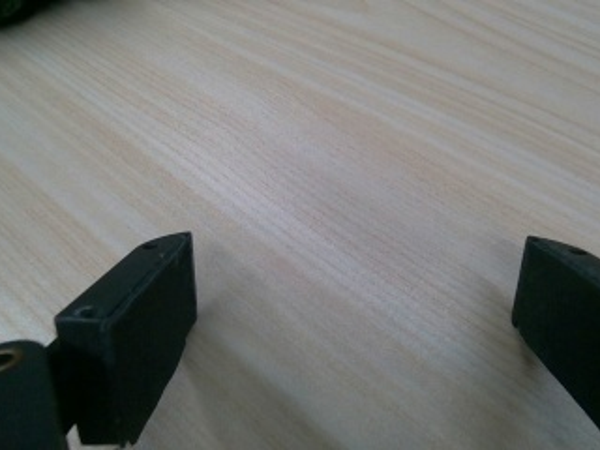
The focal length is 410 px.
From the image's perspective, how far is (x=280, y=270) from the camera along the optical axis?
110 millimetres

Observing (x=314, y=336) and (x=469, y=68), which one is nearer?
(x=314, y=336)

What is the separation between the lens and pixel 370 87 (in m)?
0.14

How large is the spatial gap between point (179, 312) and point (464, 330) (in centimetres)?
6.8

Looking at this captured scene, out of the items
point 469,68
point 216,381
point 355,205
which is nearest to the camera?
point 216,381

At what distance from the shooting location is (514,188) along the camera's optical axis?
4.74 inches

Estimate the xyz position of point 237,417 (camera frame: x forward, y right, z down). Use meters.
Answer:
(0.093, -0.014, 0.044)

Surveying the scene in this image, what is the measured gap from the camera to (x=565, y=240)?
112 millimetres

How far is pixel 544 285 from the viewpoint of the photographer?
77mm

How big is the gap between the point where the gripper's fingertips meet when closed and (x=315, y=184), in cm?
2.3

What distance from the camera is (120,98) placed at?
0.14 m

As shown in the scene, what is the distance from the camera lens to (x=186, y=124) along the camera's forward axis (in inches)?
5.38

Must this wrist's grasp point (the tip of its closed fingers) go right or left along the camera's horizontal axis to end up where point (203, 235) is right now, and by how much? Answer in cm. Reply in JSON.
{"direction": "left", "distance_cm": 4.0}

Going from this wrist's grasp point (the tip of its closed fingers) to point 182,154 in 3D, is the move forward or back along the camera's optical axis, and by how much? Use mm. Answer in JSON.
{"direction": "forward", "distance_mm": 19}

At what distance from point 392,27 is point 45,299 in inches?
5.89

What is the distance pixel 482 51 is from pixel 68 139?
15.0 centimetres

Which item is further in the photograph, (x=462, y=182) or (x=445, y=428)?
(x=462, y=182)

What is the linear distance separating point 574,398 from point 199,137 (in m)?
0.12

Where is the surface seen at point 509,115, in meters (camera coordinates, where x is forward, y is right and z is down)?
(0.134, 0.071, -0.037)

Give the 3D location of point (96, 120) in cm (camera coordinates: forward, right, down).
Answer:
(13.9, -6.8, -3.5)

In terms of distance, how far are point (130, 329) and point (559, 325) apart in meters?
0.07

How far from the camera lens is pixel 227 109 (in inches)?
5.48

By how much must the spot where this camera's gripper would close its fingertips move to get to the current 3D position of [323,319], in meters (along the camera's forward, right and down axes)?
(-0.009, -0.007, 0.018)

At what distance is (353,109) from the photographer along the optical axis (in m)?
0.14

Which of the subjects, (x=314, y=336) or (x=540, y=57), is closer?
(x=314, y=336)

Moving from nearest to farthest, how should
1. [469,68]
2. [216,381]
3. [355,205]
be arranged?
1. [216,381]
2. [355,205]
3. [469,68]

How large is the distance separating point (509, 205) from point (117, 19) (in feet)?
0.53
